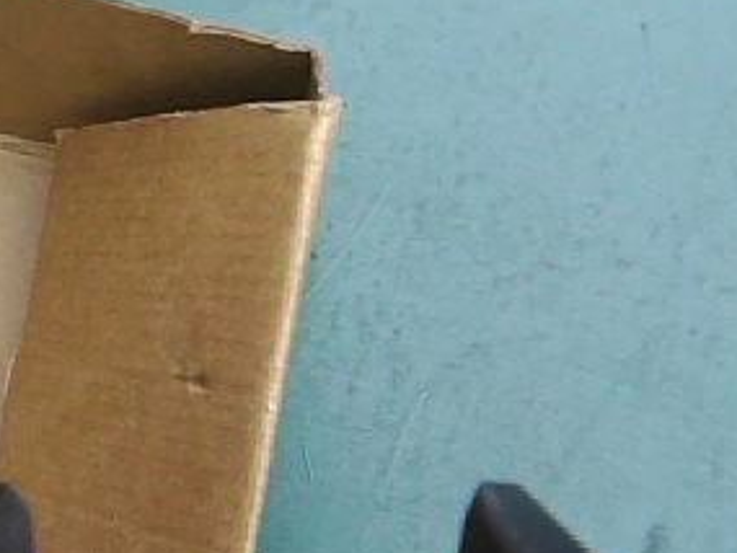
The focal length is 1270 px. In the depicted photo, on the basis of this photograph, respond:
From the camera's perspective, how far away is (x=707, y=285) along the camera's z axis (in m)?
0.368

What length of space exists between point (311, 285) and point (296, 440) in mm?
43

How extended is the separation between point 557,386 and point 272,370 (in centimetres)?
16.8

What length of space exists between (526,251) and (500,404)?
4.3 centimetres

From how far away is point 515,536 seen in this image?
109 mm

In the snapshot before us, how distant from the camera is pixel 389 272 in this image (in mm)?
358

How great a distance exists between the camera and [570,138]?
0.370m

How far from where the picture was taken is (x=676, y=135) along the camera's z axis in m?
0.373

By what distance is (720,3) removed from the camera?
381mm

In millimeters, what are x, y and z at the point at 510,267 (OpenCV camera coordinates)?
(39, -3, 362)

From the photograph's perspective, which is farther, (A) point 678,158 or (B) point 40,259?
(A) point 678,158

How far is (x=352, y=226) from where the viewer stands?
358 mm

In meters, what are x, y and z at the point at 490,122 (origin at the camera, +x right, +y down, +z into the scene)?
(0.034, -0.044, 0.368)

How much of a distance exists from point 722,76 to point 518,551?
0.975ft

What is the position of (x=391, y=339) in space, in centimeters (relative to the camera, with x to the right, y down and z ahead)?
(0.6, 1.7, 35.5)

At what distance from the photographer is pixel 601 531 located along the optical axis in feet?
1.159

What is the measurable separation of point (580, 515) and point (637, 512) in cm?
1.5

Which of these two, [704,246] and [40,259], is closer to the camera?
[40,259]

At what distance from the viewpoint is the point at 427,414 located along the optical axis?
1.158ft

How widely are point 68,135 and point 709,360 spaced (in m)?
0.185
